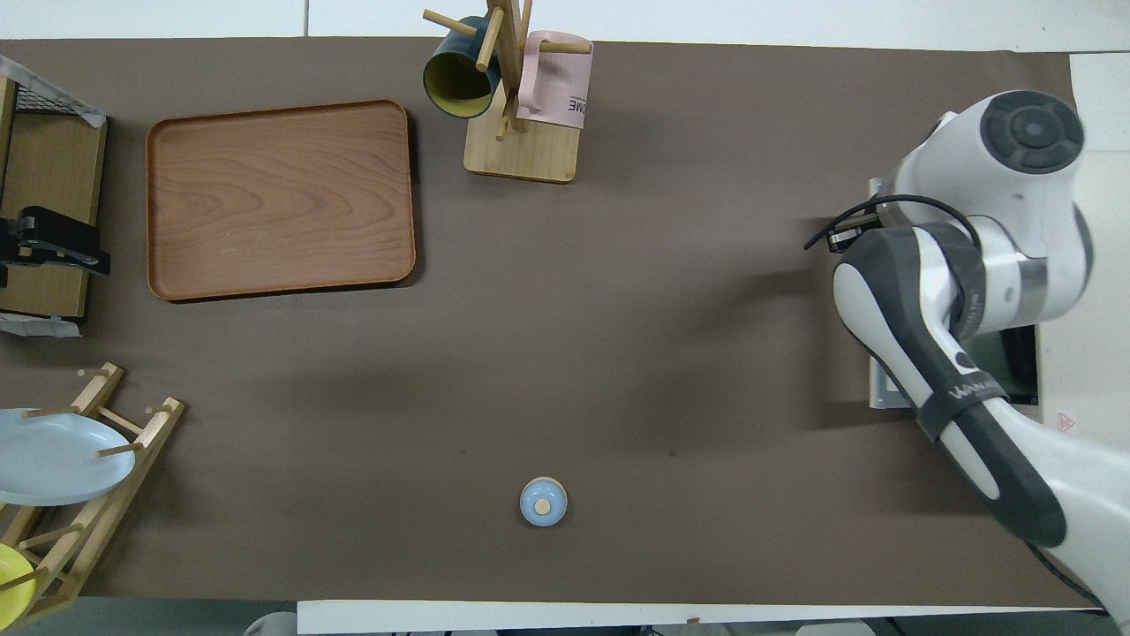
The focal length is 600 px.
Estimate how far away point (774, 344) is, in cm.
84.9
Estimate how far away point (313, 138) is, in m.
0.870
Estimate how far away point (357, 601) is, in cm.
81.7
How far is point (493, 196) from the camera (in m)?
0.873
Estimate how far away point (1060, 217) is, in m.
0.439
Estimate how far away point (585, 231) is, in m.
0.861
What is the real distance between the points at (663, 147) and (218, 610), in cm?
161.1
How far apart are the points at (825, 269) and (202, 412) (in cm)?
89.6
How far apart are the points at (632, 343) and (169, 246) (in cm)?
66.8
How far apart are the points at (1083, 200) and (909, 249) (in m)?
0.369
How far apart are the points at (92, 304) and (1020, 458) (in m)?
1.071
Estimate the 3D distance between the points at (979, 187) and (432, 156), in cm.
67.4
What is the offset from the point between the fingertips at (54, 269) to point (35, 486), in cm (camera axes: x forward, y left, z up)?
14.4, 14.4, -23.5
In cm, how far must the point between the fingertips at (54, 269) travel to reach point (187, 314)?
31.7
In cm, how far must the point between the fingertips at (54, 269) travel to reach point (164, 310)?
32.3
